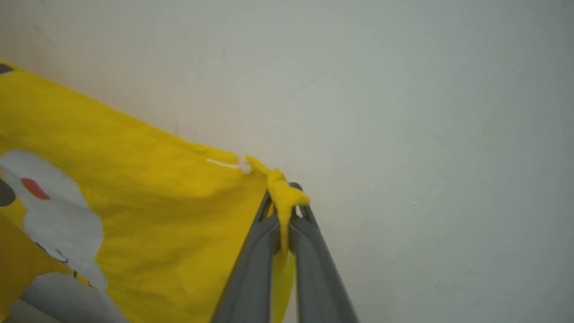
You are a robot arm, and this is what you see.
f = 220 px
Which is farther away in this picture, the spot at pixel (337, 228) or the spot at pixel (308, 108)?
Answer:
The spot at pixel (337, 228)
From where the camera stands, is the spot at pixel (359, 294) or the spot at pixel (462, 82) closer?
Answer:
The spot at pixel (462, 82)
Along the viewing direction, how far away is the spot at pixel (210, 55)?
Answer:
Around 15.3 cm
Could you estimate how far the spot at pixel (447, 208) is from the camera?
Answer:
Around 16.3 cm
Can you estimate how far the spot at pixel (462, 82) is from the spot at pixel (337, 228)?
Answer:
Around 13.6 cm
